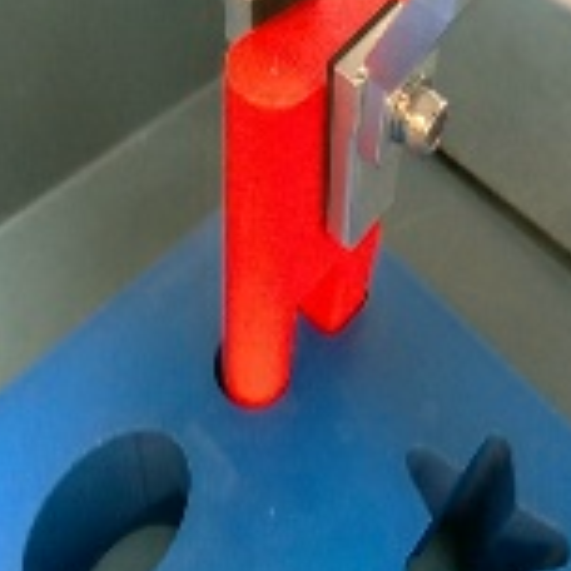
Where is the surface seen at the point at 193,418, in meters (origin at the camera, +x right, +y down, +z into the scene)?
(-0.026, 0.029, 0.168)

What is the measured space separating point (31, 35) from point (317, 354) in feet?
0.52

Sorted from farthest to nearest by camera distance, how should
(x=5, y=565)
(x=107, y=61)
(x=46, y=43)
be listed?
(x=107, y=61)
(x=46, y=43)
(x=5, y=565)

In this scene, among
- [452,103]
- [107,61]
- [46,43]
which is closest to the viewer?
[46,43]

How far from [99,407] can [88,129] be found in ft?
0.46

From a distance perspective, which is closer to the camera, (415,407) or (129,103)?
(415,407)

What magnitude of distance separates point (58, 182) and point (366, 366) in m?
0.17

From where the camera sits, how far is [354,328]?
0.19 metres

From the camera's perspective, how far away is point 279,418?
17.0 centimetres

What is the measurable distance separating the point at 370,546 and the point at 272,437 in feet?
0.12

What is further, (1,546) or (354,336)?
(354,336)

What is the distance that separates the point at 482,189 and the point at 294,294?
18.1 centimetres

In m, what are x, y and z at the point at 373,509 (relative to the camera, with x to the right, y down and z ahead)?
(0.024, 0.045, 0.157)

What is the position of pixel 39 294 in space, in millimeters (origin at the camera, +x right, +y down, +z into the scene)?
(-101, 3, 241)

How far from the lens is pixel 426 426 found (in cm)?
17.3

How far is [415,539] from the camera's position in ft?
0.51

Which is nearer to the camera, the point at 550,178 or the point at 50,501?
the point at 50,501

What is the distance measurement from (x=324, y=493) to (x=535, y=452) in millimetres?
64

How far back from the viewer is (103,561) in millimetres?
182

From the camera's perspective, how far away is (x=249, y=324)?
150 millimetres

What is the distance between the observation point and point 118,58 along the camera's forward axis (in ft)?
0.89

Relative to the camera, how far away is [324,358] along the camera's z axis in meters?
0.18

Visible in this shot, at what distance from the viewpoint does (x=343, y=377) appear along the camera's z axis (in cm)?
17.9
